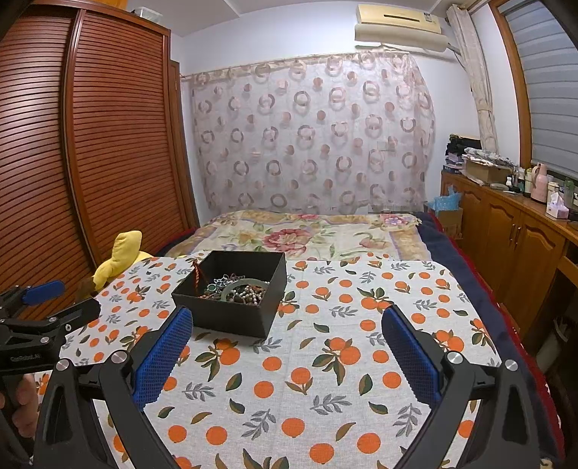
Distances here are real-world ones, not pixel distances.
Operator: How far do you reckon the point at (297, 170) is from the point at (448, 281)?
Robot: Roughly 191.0 cm.
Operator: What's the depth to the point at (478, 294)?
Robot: Roughly 62.1 cm.
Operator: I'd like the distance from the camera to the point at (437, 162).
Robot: Roughly 181.8 cm.
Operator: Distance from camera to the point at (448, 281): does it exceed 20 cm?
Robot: Yes.
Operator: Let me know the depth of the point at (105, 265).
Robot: Roughly 52.6 cm.
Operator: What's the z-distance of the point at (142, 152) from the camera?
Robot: Roughly 98.0 cm.
